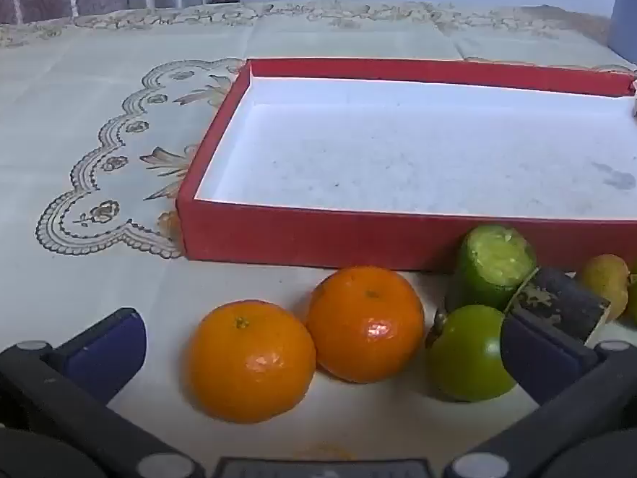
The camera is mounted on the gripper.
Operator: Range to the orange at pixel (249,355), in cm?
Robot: Roughly 16.2 cm from the viewpoint.
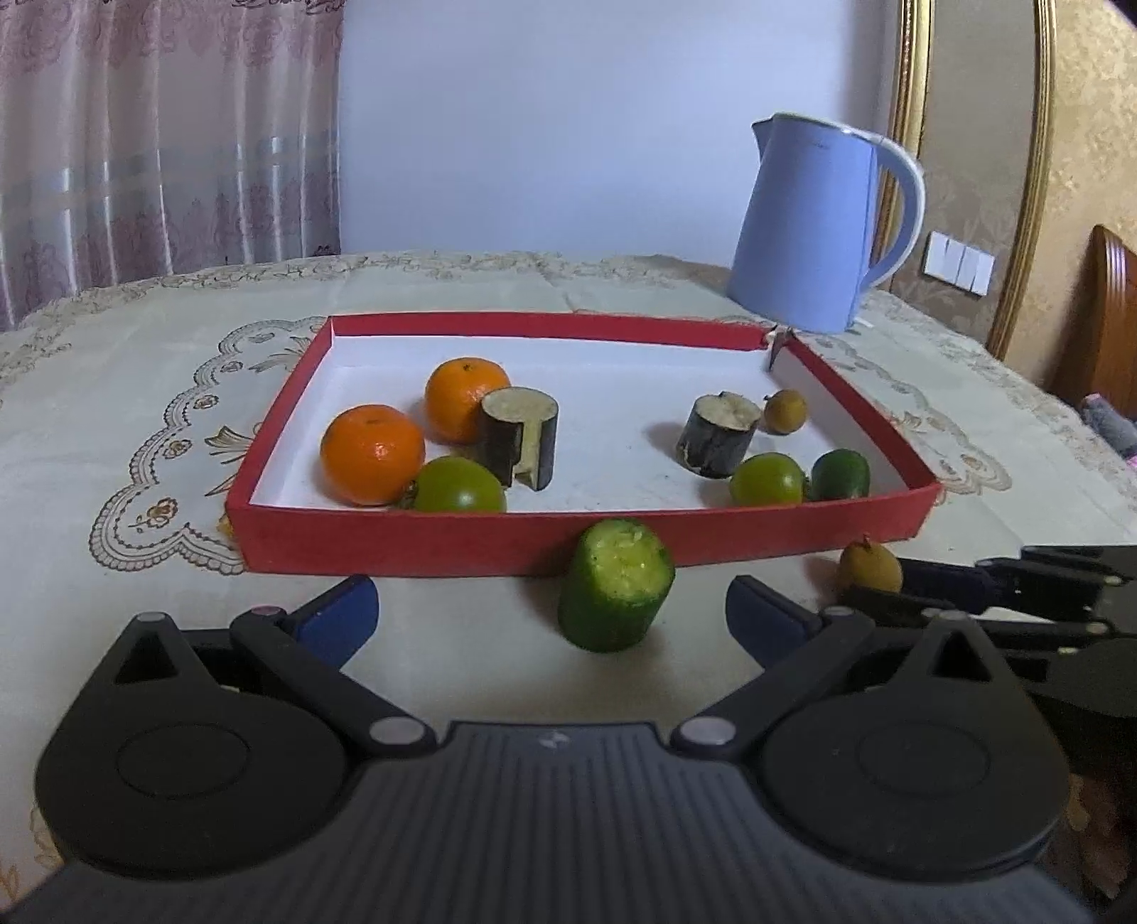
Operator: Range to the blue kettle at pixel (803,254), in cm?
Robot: Roughly 47.4 cm from the viewpoint.
